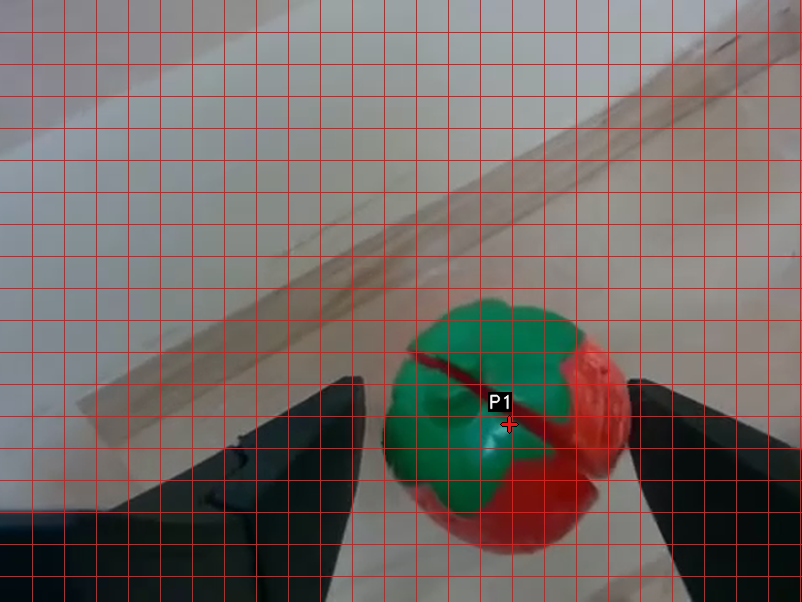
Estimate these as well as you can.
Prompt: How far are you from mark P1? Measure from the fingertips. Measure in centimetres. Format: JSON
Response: {"answer_cm": 2.6}

